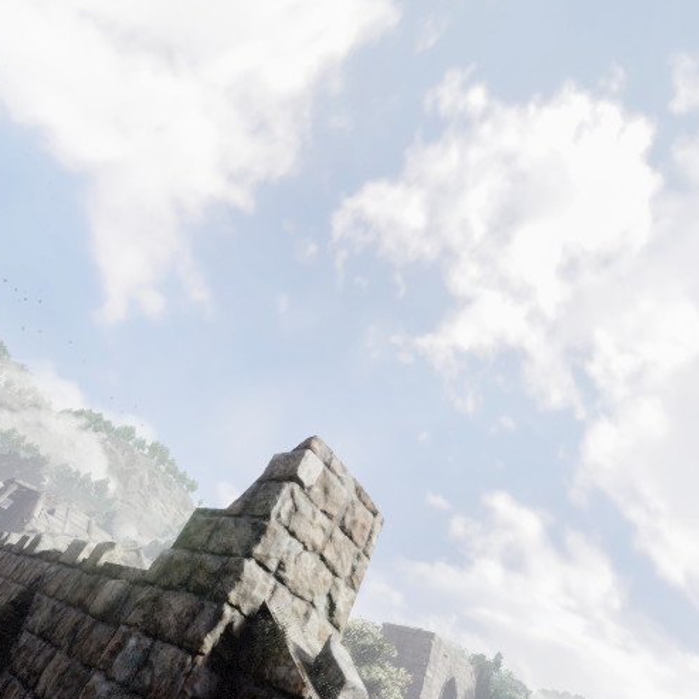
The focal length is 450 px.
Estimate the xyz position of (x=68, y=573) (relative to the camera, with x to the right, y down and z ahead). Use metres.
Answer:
(-3.91, 3.20, 5.89)

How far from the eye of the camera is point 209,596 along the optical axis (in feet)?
11.0

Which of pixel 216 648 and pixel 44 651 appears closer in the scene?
pixel 216 648

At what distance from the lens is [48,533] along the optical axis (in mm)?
28196

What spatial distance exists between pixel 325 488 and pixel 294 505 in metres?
0.40

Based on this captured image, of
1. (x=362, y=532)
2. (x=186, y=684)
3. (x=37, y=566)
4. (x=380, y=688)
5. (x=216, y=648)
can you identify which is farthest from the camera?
(x=380, y=688)

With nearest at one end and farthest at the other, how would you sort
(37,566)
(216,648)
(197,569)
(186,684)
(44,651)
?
(186,684), (216,648), (197,569), (44,651), (37,566)

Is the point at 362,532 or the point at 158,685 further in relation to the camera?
the point at 362,532

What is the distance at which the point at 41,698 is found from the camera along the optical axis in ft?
13.7

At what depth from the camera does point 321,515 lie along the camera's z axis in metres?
4.03

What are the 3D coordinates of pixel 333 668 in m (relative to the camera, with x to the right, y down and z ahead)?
(-0.11, 2.12, 2.82)

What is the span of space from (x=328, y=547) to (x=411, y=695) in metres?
29.8

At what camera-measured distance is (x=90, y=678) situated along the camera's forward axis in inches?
134

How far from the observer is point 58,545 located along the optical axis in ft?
24.5

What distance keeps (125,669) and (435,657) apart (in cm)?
3100

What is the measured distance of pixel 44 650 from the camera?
4835 mm

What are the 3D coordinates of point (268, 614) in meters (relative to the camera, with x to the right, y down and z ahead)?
(-0.62, 2.05, 3.26)

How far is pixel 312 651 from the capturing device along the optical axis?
10.9 feet

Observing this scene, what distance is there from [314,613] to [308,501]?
3.05ft

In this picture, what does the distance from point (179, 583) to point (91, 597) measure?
2.31 meters

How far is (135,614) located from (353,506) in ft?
7.06

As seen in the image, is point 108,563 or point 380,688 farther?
point 380,688

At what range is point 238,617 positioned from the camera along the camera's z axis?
323cm
